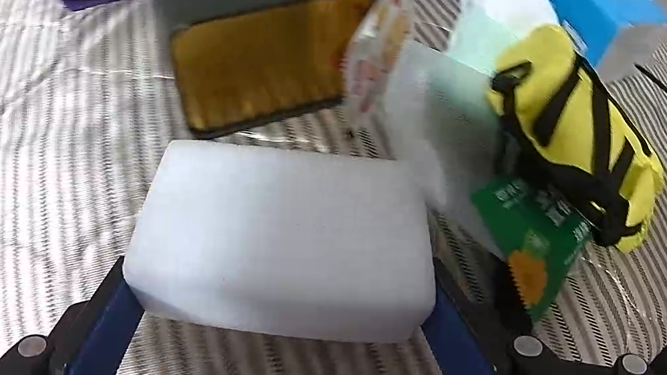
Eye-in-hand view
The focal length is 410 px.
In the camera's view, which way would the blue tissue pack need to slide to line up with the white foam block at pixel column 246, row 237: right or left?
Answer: left
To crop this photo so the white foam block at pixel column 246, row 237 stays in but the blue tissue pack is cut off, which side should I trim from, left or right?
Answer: right
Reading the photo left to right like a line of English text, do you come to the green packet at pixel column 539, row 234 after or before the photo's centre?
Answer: after
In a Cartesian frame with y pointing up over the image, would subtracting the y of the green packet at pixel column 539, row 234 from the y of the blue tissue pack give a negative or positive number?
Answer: positive
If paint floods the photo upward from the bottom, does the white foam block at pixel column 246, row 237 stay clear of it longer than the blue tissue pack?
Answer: no
